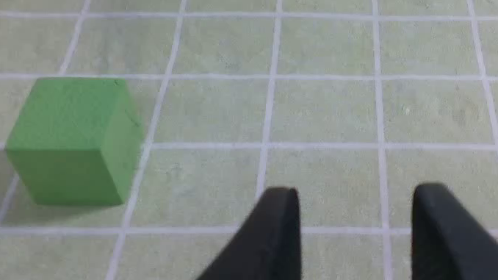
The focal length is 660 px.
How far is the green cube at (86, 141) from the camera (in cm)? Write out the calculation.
True size ≈ 5.1 cm
Edge pixels: (6, 141), (141, 141)
Apparent size = 141 - 6 = 135 px
Distance = focal length · true size / apparent size = 660 · 5.1 / 135 = 24.9 cm
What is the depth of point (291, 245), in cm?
10.0
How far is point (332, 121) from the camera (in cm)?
28.5
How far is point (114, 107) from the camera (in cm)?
24.7
